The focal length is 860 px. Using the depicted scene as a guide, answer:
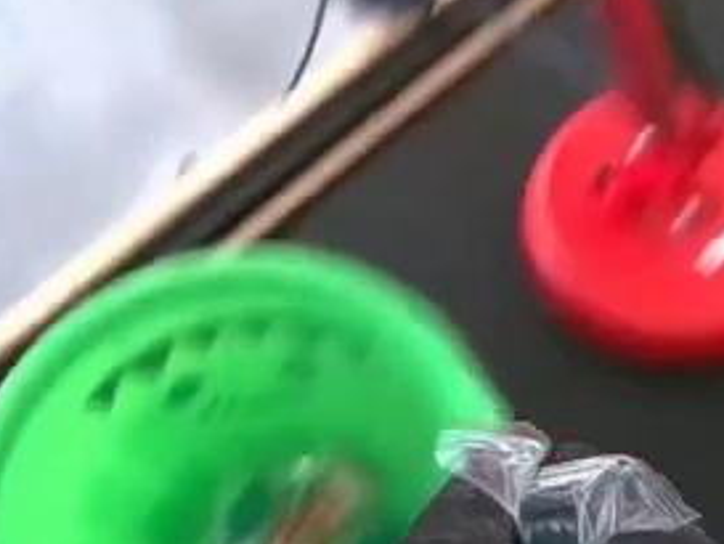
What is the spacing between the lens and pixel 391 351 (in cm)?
29.5

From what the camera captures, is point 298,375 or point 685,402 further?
point 685,402

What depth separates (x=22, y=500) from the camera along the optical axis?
0.279 m

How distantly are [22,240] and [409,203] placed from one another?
3.786 ft

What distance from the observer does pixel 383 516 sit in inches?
14.23

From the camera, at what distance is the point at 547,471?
3.59 inches

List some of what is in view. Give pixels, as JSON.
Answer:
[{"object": "clear greyish-green wrapped sweet", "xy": [550, 494]}]

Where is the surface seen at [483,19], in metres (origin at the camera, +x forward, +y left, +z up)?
(0.505, -0.072, 0.145)

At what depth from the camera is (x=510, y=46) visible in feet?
1.651

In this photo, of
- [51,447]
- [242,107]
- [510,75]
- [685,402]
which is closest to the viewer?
[51,447]

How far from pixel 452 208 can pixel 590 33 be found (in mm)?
146

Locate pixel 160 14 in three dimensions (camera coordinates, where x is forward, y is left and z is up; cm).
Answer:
(166.9, 36.4, 47.0)

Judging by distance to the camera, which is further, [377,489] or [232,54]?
[232,54]

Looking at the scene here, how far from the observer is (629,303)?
39.7cm

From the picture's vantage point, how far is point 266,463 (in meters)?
0.373

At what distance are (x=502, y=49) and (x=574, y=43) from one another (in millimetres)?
42

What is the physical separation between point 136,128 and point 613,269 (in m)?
1.278

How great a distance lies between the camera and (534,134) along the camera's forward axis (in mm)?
475
